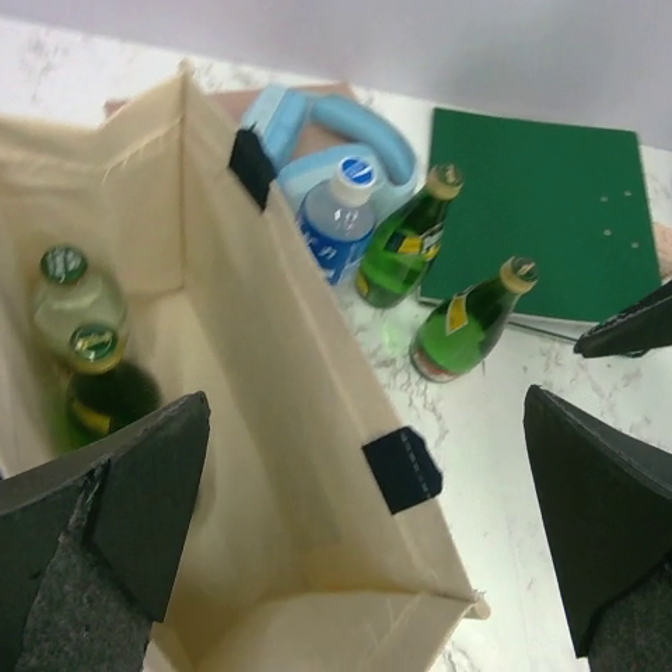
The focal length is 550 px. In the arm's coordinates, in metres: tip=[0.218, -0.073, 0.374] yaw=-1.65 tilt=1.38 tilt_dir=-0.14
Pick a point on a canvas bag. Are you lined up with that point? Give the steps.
Canvas bag: at (301, 577)
Going straight down, the gripper lands at: (243, 557)
Error right in the picture ≈ 0.048 m
Error up in the picture ≈ -0.014 m
Picture right, in the arm's axes = (cos(yaw), sin(yaw)) = (cos(-1.65), sin(-1.65)) = (-0.079, -0.997)
Picture up, in the arm's axes = (-sin(yaw), cos(yaw)) = (0.997, -0.079)
Move = error right · picture right + error up · picture up = 0.048 · (-0.079, -0.997) + (-0.014) · (0.997, -0.079) = (-0.018, -0.047) m
New position = tip + move = (0.218, -0.073) + (-0.018, -0.047) = (0.200, -0.120) m
Length of the move = √((-0.018)² + (-0.047)²) = 0.050 m
Lined up (within 0.02 m)? 0.050 ≥ 0.02, so no
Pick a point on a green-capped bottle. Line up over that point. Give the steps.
Green-capped bottle: at (112, 392)
Going straight down, the gripper lands at: (243, 557)
Error right in the picture ≈ -0.103 m
Error up in the picture ≈ 0.081 m
Picture right, in the arm's axes = (cos(yaw), sin(yaw)) = (cos(-1.65), sin(-1.65)) = (-0.079, -0.997)
Picture up, in the arm's axes = (-sin(yaw), cos(yaw)) = (0.997, -0.079)
Move = error right · picture right + error up · picture up = -0.103 · (-0.079, -0.997) + 0.081 · (0.997, -0.079) = (0.089, 0.096) m
New position = tip + move = (0.218, -0.073) + (0.089, 0.096) = (0.307, 0.023) m
Length of the move = √(0.089² + 0.096²) = 0.131 m
Lined up already (within 0.02 m)? 0.131 ≥ 0.02, so no
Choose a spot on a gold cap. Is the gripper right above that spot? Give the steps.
Gold cap: at (444, 178)
Going straight down, the gripper lands at: (243, 557)
Error right in the picture ≈ 0.116 m
Error up in the picture ≈ 0.271 m
Picture right, in the arm's axes = (cos(yaw), sin(yaw)) = (cos(-1.65), sin(-1.65)) = (-0.079, -0.997)
Picture up, in the arm's axes = (-sin(yaw), cos(yaw)) = (0.997, -0.079)
Move = error right · picture right + error up · picture up = 0.116 · (-0.079, -0.997) + 0.271 · (0.997, -0.079) = (0.261, -0.137) m
New position = tip + move = (0.218, -0.073) + (0.261, -0.137) = (0.479, -0.210) m
Length of the move = √(0.261² + (-0.137)²) = 0.295 m
Lined up (within 0.02 m)? 0.295 ≥ 0.02, so no
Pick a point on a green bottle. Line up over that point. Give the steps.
Green bottle: at (464, 328)
Going straight down, the gripper lands at: (243, 557)
Error right in the picture ≈ 0.163 m
Error up in the picture ≈ 0.182 m
Picture right, in the arm's axes = (cos(yaw), sin(yaw)) = (cos(-1.65), sin(-1.65)) = (-0.079, -0.997)
Picture up, in the arm's axes = (-sin(yaw), cos(yaw)) = (0.997, -0.079)
Move = error right · picture right + error up · picture up = 0.163 · (-0.079, -0.997) + 0.182 · (0.997, -0.079) = (0.169, -0.177) m
New position = tip + move = (0.218, -0.073) + (0.169, -0.177) = (0.387, -0.250) m
Length of the move = √(0.169² + (-0.177)²) = 0.245 m
Lined up already (within 0.02 m)? 0.245 ≥ 0.02, so no
